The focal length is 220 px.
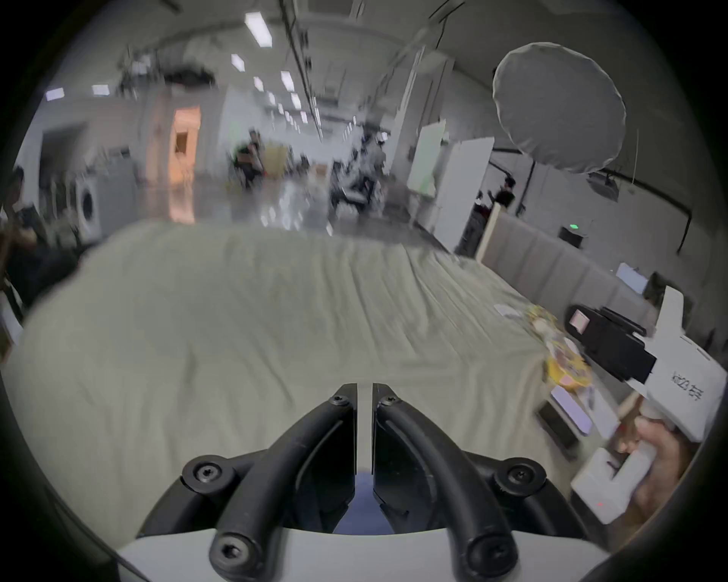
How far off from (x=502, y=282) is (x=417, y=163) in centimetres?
389.0

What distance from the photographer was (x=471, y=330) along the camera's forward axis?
1.817 ft

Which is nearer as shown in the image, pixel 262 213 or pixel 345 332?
pixel 345 332

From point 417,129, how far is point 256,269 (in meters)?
6.234

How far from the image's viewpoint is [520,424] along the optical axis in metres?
0.306

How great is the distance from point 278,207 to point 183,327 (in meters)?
3.526

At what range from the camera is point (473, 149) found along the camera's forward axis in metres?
2.392

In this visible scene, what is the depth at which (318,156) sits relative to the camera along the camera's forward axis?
591.8 centimetres

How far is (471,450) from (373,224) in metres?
3.558

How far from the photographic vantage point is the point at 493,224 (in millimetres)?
1092

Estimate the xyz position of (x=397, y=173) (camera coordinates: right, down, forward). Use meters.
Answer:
(0.894, -3.140, 5.128)

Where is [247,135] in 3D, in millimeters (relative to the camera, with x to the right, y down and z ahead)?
(-3642, -4890, 4930)

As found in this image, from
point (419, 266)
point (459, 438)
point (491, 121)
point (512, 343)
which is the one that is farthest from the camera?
point (491, 121)

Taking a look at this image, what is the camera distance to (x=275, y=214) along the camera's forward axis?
2.976 metres

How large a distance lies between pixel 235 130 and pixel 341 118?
340.9cm

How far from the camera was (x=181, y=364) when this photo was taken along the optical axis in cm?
25.7

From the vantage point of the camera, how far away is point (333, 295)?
1.768 feet

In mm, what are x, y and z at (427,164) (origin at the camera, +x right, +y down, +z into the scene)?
(1163, -2353, 3414)

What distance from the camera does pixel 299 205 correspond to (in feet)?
12.072

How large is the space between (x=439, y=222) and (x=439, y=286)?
2984mm

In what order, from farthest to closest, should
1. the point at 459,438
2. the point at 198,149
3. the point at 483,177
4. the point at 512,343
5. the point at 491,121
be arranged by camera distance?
the point at 491,121, the point at 198,149, the point at 483,177, the point at 512,343, the point at 459,438

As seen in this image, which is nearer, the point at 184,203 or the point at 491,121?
the point at 184,203

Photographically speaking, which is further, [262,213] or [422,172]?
[422,172]
